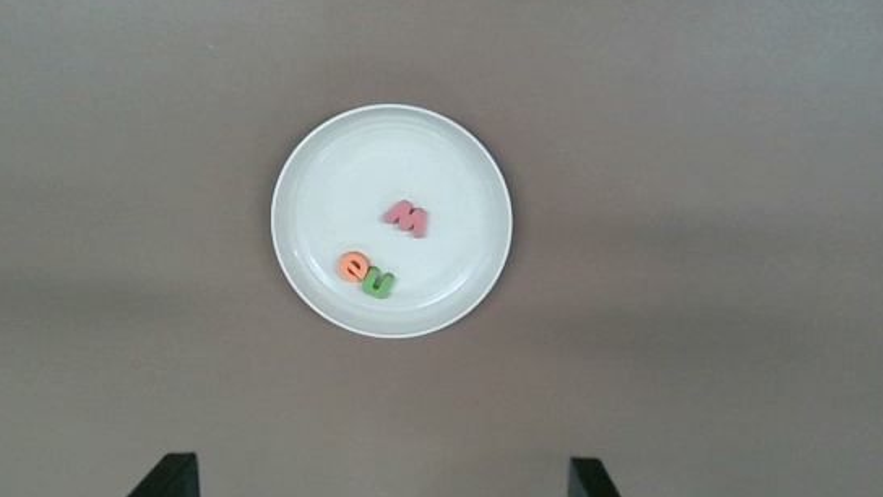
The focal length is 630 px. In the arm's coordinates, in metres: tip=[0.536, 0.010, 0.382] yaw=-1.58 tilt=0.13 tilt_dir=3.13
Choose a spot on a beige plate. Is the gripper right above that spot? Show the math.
Beige plate: pixel (325, 184)
Where the gripper would land: (413, 204)
Offset right in the image ≈ -0.074 m
Offset up in the image ≈ 0.018 m
Image right, in the arm's axes = (cos(yaw), sin(yaw)) = (cos(-1.58), sin(-1.58)) = (-0.009, -1.000)
Image up, in the arm's axes = (-sin(yaw), cos(yaw)) = (1.000, -0.009)
Move = offset right × image right + offset up × image up = -0.074 × (-0.009, -1.000) + 0.018 × (1.000, -0.009) = (0.019, 0.074) m
Target = tip + move = (0.536, 0.010) + (0.019, 0.074) = (0.555, 0.084) m
Distance to move = √(0.019² + 0.074²) = 0.076 m
Lined up (within 0.02 m)? 0.076 ≥ 0.02, so no
